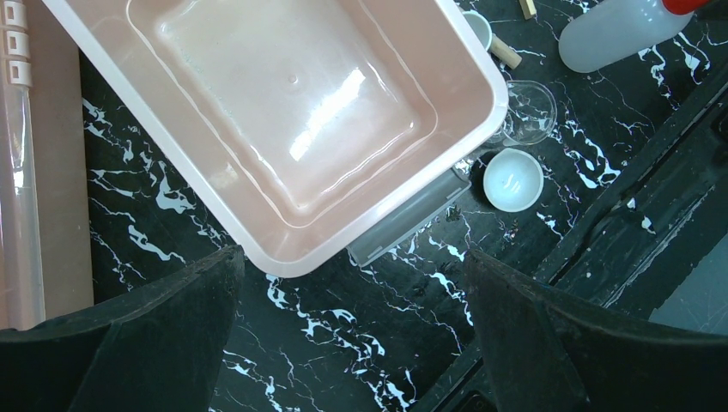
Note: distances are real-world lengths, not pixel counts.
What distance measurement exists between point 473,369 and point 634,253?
0.769 ft

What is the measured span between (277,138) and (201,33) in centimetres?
12.6

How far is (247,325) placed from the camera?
1.317ft

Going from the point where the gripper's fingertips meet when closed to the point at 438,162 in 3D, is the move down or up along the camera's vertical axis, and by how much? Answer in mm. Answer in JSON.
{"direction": "up", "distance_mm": 50}

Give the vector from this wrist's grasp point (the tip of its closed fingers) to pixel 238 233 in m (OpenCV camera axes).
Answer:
(-0.077, -0.002, 0.099)

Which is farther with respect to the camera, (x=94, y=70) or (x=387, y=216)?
(x=94, y=70)

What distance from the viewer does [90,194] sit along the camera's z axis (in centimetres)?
37.5

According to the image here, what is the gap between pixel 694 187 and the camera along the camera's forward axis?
431 mm

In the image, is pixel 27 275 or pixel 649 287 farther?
pixel 649 287

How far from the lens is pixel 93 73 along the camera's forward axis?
0.364 m

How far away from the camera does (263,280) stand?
39.8cm

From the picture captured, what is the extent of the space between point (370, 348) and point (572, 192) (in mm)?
288

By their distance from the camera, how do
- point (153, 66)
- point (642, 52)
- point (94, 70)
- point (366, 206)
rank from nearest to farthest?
point (366, 206) → point (153, 66) → point (94, 70) → point (642, 52)

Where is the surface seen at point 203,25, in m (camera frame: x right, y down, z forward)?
(-0.153, -0.182, 0.364)

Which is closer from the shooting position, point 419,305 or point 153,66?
point 153,66

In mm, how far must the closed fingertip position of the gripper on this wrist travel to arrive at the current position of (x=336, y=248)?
106

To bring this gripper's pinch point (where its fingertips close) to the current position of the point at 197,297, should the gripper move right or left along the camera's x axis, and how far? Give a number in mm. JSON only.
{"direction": "left", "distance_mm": 44}

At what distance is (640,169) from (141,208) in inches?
21.84

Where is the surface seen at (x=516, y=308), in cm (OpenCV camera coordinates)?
(4.3, 2.7, 9.9)

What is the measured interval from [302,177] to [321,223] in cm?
8.6

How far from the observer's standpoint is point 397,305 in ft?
1.357

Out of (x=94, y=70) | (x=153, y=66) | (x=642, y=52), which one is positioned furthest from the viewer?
(x=642, y=52)

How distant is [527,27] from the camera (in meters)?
0.397

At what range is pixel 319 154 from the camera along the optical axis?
386 millimetres

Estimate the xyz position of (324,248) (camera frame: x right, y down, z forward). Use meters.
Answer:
(-0.023, 0.026, 0.253)

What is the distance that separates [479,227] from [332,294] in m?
0.179

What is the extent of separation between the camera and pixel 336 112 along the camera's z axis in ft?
1.259
